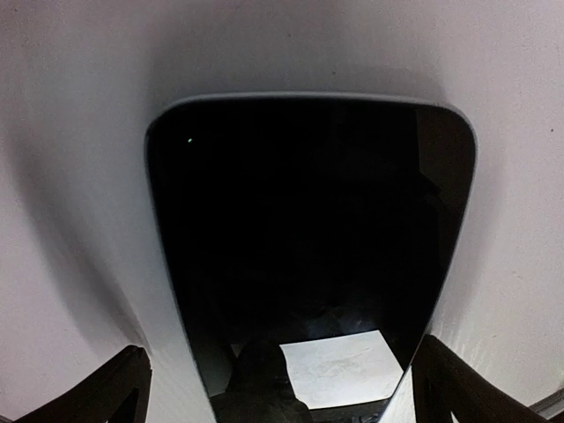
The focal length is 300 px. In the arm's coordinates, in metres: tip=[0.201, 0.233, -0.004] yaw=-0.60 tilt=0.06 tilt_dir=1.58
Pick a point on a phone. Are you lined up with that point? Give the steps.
Phone: at (308, 229)
Spot straight below the gripper: (274, 365)
Error right in the picture ≈ 0.010 m
Error up in the picture ≈ 0.053 m
Picture right, in the arm's axes = (cos(yaw), sin(yaw)) = (cos(-0.60), sin(-0.60)) = (0.825, -0.565)
Picture up, in the arm's axes = (-sin(yaw), cos(yaw)) = (0.565, 0.825)
Move = error right × picture right + error up × picture up = 0.010 × (0.825, -0.565) + 0.053 × (0.565, 0.825) = (0.038, 0.038) m
New position = tip + move = (0.201, 0.233) + (0.038, 0.038) = (0.239, 0.271) m
Length of the move = √(0.038² + 0.038²) = 0.054 m
Lined up (within 0.02 m)? 0.054 ≥ 0.02, so no
